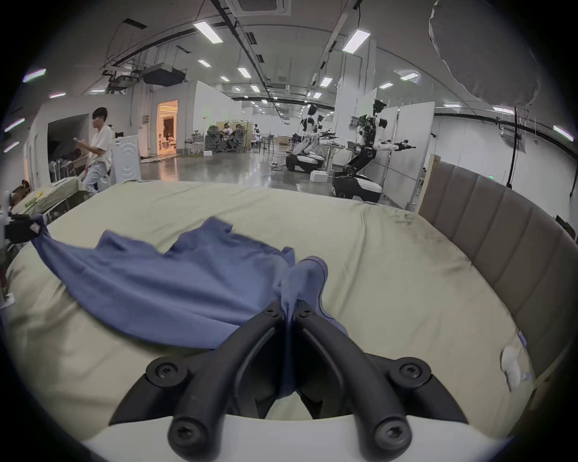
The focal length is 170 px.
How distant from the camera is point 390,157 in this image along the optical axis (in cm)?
262.2

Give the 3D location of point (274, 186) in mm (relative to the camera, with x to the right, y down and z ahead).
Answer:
(-229, -696, 2579)

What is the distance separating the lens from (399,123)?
2235 mm

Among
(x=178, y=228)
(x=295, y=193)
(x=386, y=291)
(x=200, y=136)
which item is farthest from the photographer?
(x=200, y=136)

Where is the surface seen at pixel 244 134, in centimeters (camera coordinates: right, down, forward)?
(-177.0, -384.0, 596.6)

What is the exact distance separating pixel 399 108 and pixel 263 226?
347.0 centimetres

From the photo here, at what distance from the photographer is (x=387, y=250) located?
1.451 feet

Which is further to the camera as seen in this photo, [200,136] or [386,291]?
[200,136]

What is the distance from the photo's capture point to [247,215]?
519mm

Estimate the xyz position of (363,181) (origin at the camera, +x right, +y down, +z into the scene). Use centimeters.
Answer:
(101.3, -68.1, 212.2)

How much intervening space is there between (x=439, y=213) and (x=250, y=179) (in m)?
2.725

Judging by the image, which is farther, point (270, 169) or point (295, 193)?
point (270, 169)

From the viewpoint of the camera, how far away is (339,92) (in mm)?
4347

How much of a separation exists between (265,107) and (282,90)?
1162 mm

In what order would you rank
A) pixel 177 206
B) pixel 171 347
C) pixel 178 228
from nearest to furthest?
pixel 171 347 < pixel 178 228 < pixel 177 206

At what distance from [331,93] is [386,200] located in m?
6.054

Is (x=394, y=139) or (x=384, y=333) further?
(x=394, y=139)

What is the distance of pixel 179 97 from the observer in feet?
14.782

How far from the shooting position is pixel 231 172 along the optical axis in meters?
3.234

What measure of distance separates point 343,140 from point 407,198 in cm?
381.3

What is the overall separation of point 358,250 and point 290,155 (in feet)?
11.911

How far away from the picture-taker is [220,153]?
560.1 cm

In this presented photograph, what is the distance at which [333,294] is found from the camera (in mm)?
288
